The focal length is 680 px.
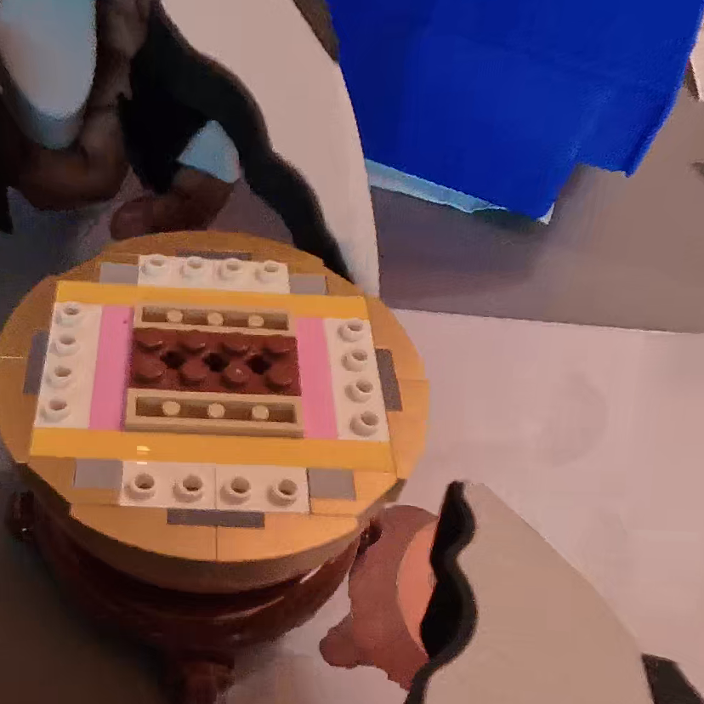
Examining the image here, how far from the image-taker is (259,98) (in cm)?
16.7

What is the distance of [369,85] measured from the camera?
28.8 cm

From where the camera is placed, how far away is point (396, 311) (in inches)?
10.15

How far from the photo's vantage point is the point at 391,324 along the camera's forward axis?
15.4cm

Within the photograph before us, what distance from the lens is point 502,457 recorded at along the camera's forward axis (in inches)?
8.69

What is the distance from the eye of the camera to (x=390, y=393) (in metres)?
0.139

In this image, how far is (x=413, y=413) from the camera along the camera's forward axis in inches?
5.39

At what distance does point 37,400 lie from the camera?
117mm

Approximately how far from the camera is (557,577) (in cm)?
10.2

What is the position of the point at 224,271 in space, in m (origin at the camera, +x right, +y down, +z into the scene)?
(-0.028, -0.015, 0.152)
